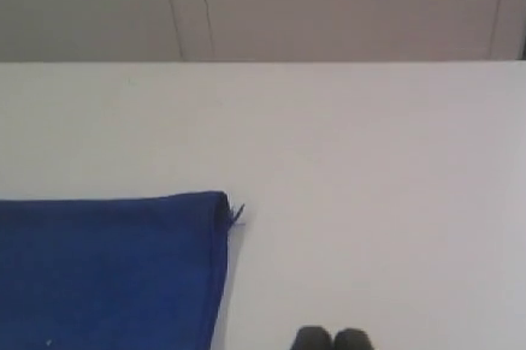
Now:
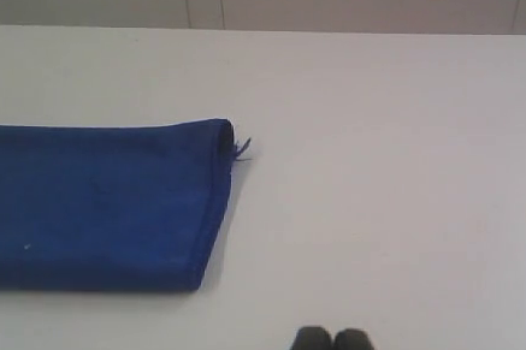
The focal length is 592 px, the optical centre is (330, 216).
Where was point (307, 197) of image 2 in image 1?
[299, 265]
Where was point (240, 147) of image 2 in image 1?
[235, 213]
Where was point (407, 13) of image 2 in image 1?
[389, 34]
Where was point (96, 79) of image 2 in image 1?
[91, 133]
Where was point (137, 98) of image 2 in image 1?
[133, 154]
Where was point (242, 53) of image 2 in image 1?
[230, 93]
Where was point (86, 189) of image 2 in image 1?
[94, 271]
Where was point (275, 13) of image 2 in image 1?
[259, 38]
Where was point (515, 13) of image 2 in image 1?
[494, 29]
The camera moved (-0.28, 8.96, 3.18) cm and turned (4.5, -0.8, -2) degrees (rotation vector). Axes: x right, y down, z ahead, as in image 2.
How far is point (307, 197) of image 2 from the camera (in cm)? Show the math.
Match in image 1: (299, 265)
Lens distortion: small
Without the rotation = (299, 265) rotated by (-4.5, 0.8, 2) degrees = (305, 311)
Shift in y = 311 − 197 = 114 px
Pixels from centre = 311 − 216 = 95 px
Depth = (focal length × move down − pixels from centre × move ahead) / shift = (592 × 8.96 − 95 × 3.18) / 114 = (5304.32 − 302.1) / 114 = 5002.22 / 114 = 43.9 cm
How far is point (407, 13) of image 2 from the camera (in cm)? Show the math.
Match in image 1: (389, 34)
Lens distortion: small
Without the rotation = (389, 34) rotated by (-4.5, 0.8, 2) degrees = (401, 86)
Shift in y = 86 − 13 = 73 px
Pixels from centre = 86 − 216 = -130 px
Depth = (focal length × move down − pixels from centre × move ahead) / shift = (592 × 8.96 − (-130) × 3.18) / 73 = (5304.32 − (-413.4)) / 73 = 5717.72 / 73 = 78.3 cm
